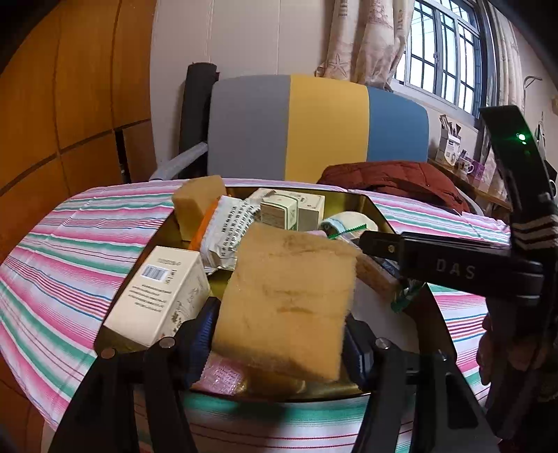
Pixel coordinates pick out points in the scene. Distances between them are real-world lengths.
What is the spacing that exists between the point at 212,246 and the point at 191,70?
1163 millimetres

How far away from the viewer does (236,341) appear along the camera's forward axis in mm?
90

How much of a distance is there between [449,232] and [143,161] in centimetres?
146.4

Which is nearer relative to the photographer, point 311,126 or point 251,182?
point 251,182

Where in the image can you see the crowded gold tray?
[368,209]

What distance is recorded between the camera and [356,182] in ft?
1.815

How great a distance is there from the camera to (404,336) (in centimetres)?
14.4

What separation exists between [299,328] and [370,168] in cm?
61.5

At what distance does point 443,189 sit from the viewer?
43.7 cm

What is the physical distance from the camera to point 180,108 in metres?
1.039

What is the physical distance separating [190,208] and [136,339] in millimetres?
162

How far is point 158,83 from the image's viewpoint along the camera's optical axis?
0.915 meters

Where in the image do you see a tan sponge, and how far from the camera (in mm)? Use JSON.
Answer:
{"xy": [289, 300], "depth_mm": 97}

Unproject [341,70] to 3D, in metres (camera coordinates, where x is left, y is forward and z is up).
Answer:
(-0.353, 0.811, 0.911)

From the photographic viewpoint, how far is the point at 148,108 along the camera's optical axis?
983 millimetres

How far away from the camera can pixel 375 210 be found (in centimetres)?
27.5

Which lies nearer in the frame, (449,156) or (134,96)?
(134,96)

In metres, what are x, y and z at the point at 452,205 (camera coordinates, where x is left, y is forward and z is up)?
(-0.469, 0.416, 0.101)

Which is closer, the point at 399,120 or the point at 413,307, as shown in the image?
the point at 413,307
